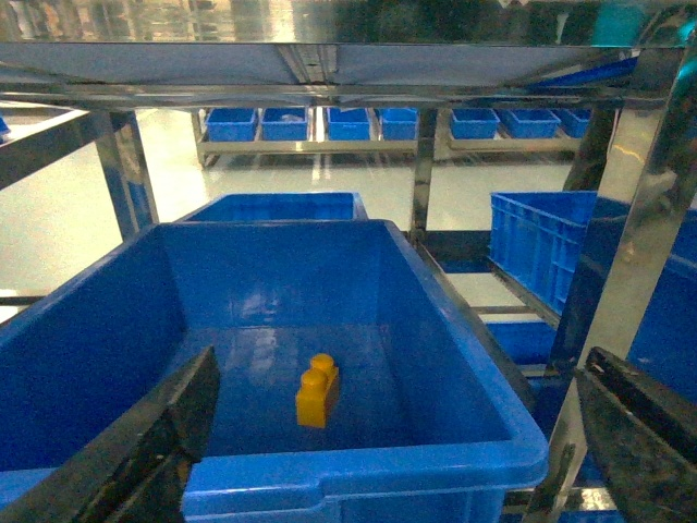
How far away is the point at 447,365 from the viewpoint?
0.334 meters

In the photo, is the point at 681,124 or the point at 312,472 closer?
the point at 312,472

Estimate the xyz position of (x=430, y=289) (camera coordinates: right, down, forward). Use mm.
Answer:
(69, 15, 405)

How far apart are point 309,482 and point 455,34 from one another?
0.216 m

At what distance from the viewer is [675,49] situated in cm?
23.3

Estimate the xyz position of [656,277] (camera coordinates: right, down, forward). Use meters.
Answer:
(0.204, 0.002, 0.295)

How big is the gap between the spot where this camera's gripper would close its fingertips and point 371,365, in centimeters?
49.8

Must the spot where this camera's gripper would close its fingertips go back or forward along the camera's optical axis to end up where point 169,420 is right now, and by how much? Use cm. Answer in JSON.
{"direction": "back", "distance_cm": 2.2}

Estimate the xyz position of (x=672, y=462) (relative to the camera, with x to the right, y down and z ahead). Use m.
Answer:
(0.054, 0.032, 0.075)

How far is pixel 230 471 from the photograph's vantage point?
0.652ft

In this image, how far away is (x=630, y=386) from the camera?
8.4cm

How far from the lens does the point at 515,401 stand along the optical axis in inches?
9.84

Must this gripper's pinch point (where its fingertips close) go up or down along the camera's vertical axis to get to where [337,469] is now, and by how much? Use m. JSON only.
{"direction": "down", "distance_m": 0.067}

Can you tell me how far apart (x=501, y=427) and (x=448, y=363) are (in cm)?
9.5

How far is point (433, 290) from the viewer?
0.402m

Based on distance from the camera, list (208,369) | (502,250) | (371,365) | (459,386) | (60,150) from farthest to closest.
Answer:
(502,250), (60,150), (371,365), (459,386), (208,369)

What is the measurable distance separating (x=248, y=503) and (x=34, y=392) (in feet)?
0.827

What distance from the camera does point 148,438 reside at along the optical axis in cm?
7.3

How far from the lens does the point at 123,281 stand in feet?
1.641

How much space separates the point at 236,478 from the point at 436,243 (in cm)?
96.1

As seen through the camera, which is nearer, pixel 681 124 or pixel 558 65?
pixel 681 124

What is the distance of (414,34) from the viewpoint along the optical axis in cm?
20.5

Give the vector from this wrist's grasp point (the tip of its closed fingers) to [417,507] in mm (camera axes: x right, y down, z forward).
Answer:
(23, 96, 122)

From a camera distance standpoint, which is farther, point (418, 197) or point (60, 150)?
point (418, 197)

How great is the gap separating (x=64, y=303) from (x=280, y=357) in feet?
0.919

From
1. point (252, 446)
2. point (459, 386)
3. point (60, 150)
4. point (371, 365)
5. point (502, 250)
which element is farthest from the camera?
point (502, 250)

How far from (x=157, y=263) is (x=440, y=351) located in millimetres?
428
